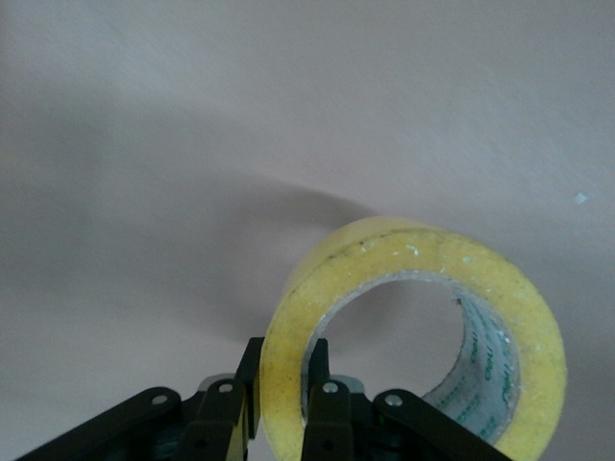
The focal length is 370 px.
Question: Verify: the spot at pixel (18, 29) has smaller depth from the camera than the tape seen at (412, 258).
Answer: nope

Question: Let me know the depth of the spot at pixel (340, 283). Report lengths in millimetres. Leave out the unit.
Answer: 132

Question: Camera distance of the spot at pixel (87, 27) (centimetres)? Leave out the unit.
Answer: 21.4

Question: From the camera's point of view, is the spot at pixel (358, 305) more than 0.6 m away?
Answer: nope

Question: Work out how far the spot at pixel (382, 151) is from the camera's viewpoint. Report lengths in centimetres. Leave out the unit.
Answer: 22.7

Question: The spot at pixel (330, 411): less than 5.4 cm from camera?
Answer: nope

